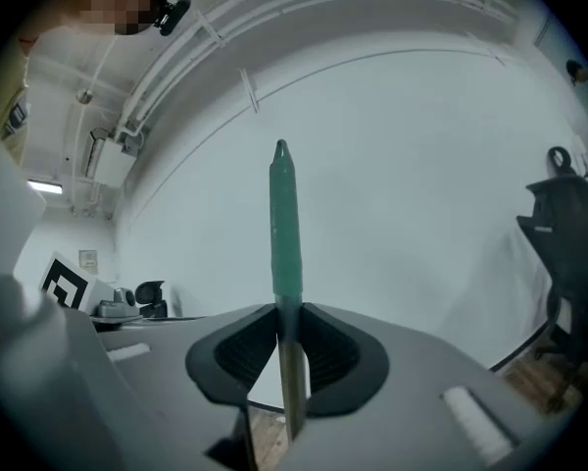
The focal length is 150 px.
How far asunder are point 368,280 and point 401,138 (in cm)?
66.4

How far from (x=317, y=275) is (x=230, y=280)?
1.684 feet

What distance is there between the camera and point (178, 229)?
1032 mm

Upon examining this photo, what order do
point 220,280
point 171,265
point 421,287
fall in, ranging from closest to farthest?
1. point 421,287
2. point 220,280
3. point 171,265

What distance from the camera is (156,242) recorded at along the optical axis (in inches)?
46.85

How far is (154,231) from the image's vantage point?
1.213 meters

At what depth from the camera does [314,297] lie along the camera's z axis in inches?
25.46

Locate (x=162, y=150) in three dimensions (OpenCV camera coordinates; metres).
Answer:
(-1.487, -0.952, 1.194)

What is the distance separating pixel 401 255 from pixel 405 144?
0.504 metres

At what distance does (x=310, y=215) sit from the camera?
66.7 centimetres

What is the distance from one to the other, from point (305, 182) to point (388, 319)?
73.1 cm

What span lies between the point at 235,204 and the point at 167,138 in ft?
4.474

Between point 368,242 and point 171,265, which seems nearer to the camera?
point 368,242

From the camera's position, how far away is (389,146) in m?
0.552

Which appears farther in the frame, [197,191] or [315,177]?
[197,191]

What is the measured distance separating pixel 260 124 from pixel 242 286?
979 millimetres

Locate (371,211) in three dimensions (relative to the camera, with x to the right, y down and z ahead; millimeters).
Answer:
(327, -100, 580)

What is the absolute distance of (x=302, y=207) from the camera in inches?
26.83

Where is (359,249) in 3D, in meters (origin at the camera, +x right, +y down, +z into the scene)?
(0.273, 0.060, 0.594)

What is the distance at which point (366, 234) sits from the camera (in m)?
0.586

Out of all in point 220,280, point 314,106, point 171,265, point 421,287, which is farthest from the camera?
point 171,265

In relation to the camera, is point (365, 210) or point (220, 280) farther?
point (220, 280)

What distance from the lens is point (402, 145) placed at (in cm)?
53.2
